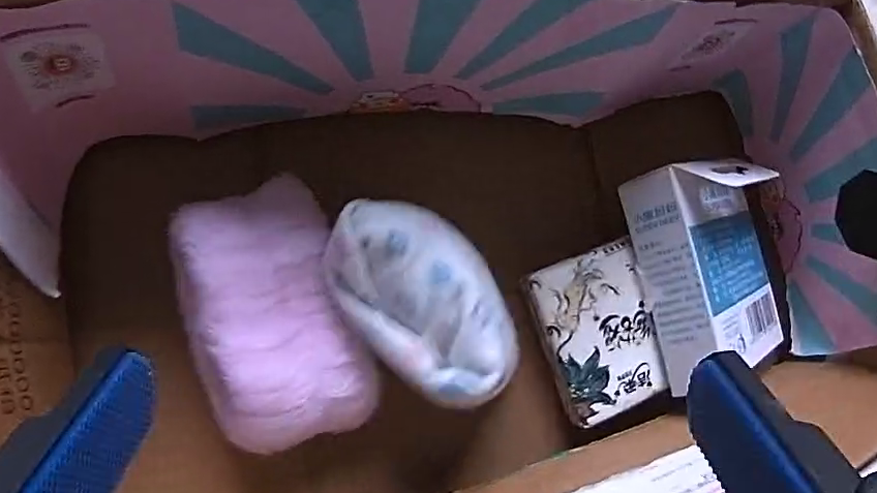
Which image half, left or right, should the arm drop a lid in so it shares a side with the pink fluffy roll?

Left.

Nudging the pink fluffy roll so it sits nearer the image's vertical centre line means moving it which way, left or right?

Right.

